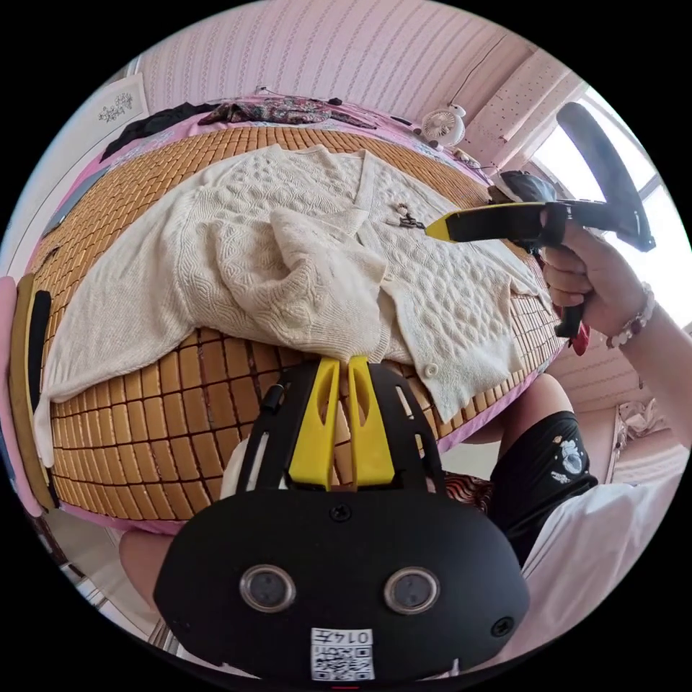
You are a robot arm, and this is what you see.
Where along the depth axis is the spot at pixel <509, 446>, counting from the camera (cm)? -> approx. 27.6 cm
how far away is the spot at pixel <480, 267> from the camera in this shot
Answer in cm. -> approx. 28.4 cm
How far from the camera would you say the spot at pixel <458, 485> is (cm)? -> approx. 27.6 cm
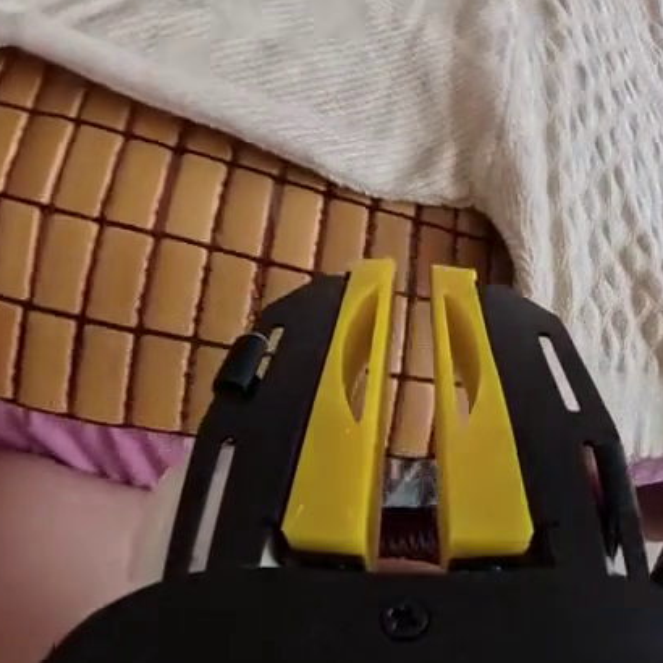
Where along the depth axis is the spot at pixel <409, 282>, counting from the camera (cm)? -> approx. 20.5 cm
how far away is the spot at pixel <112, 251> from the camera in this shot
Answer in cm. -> approx. 16.3 cm
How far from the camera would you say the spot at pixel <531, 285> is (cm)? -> approx. 21.7 cm
